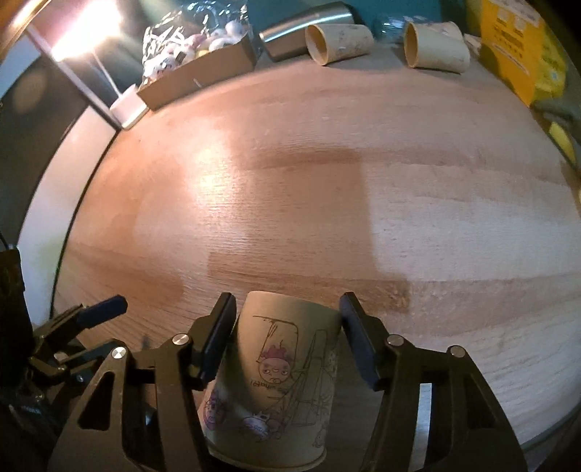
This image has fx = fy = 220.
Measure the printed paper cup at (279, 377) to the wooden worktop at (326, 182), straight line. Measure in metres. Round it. ~0.14 metres
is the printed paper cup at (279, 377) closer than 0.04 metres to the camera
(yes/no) no
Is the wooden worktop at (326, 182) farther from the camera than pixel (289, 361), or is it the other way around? The wooden worktop at (326, 182) is deeper.
